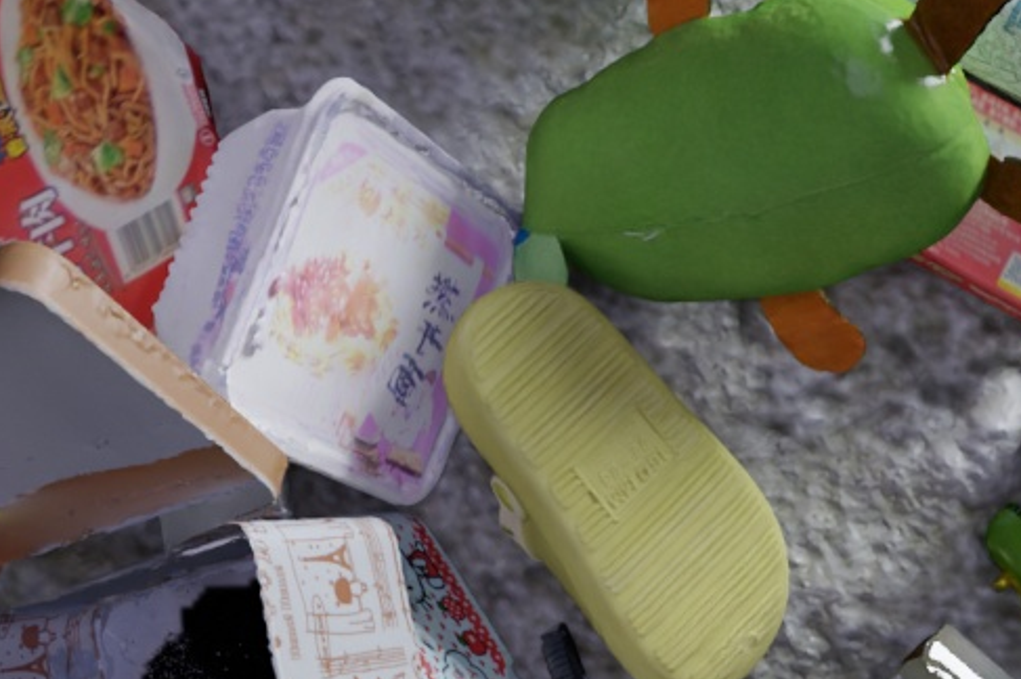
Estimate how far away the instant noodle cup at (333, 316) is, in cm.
76.4
